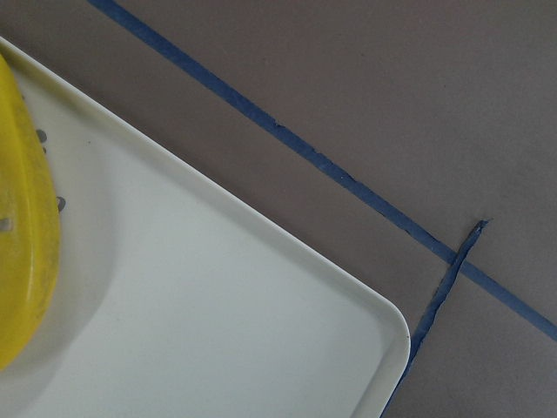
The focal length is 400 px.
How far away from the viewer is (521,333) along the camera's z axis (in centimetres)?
30.9

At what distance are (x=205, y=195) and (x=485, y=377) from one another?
24.3 cm

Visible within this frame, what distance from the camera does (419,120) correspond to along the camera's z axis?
0.293 m

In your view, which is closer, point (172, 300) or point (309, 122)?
point (172, 300)

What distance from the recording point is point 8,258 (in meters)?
0.196

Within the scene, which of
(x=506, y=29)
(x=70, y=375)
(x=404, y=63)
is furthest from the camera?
(x=506, y=29)

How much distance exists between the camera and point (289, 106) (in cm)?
26.9

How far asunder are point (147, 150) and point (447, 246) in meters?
0.217

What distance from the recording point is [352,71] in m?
0.281

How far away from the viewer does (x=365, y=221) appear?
0.279 meters

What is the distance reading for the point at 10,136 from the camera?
19.7 centimetres

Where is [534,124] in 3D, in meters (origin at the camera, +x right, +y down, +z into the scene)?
(0.202, -0.069, 0.318)

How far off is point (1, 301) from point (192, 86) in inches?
6.19

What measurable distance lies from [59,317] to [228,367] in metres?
0.103

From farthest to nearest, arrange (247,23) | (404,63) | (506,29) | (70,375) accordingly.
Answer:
(506,29)
(404,63)
(247,23)
(70,375)

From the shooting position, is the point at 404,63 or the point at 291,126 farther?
the point at 404,63

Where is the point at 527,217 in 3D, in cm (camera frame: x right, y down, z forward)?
(19.3, 0.5, 31.3)

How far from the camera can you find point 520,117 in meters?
0.315

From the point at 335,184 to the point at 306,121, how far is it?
0.046 metres

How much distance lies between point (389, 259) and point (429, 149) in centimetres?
8.6

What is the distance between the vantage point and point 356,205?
0.278 meters

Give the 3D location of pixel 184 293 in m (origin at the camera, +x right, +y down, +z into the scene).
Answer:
(-0.058, 0.050, 0.246)

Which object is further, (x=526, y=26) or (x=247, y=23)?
(x=526, y=26)
